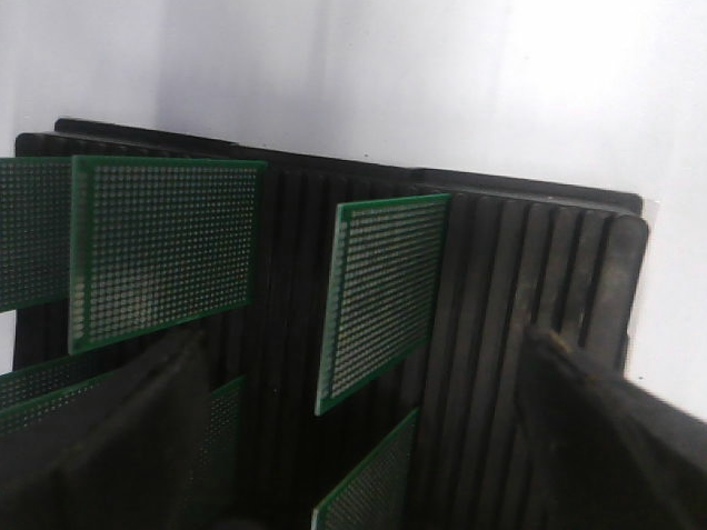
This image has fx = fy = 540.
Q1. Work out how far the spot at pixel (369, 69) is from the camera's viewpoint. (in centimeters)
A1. approx. 24.2 centimeters

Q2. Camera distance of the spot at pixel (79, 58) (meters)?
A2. approx. 0.267 meters

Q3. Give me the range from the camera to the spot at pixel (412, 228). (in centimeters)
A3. approx. 18.7 centimeters

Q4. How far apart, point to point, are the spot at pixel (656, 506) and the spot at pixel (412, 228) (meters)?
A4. approx. 0.125 meters

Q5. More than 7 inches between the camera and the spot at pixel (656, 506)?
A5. nope

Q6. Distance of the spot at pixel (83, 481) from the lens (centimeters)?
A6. approx. 7.1 centimeters

